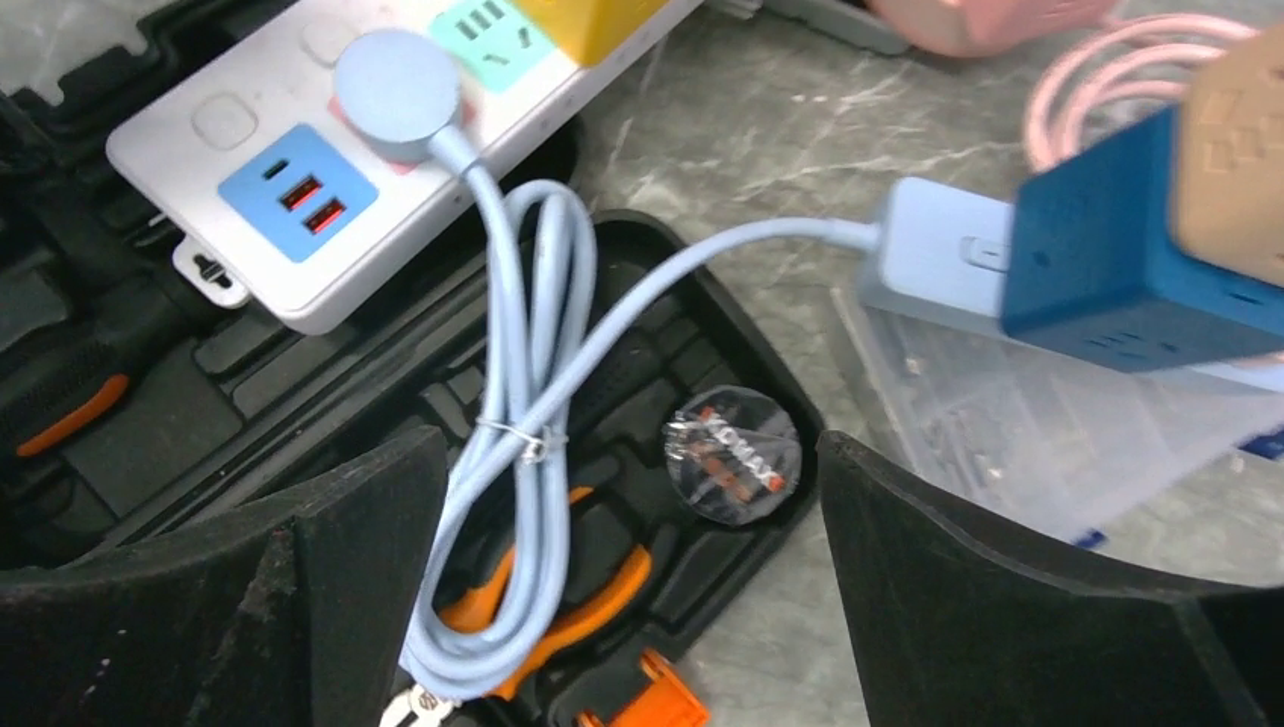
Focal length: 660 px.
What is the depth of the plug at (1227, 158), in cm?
17.1
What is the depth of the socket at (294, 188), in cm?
20.4
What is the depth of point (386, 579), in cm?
11.7
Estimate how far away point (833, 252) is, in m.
0.302
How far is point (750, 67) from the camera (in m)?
0.308
